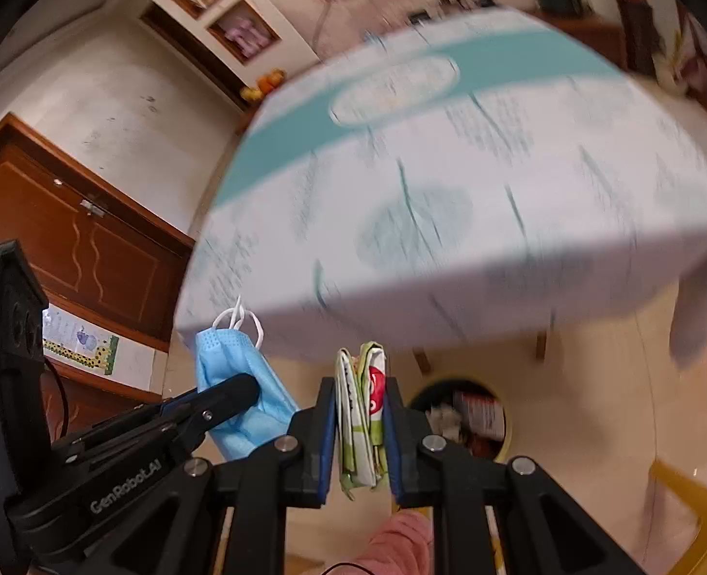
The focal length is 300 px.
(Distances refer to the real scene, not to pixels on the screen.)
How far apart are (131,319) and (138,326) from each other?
0.221 feet

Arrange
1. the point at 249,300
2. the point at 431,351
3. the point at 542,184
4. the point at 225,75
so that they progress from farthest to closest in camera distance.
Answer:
the point at 225,75, the point at 431,351, the point at 249,300, the point at 542,184

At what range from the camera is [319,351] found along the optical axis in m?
0.351

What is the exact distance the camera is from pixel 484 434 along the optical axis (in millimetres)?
518

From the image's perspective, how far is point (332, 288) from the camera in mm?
240

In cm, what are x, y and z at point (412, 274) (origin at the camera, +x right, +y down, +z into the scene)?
(4.2, -0.9, 20.8)

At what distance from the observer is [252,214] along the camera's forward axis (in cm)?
36.9

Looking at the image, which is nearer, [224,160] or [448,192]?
[448,192]

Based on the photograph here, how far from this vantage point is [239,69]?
1.300 m

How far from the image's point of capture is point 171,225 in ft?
6.373

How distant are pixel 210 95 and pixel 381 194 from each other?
3327mm

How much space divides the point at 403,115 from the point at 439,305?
0.230 m

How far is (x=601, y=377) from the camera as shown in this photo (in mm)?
536

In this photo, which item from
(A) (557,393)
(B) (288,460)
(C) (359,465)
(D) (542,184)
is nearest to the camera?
(B) (288,460)

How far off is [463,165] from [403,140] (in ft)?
0.275

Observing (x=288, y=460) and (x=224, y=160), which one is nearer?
(x=288, y=460)

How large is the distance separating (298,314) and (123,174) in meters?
2.268

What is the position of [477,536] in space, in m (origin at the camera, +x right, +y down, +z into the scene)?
(0.024, 0.048, 0.039)

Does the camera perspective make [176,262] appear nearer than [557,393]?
No

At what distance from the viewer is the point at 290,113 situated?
1.603 feet

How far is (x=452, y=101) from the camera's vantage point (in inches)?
10.81

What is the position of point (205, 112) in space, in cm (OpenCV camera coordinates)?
(-148.7, -180.1, 236.1)

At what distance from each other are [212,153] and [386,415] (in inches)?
118.24
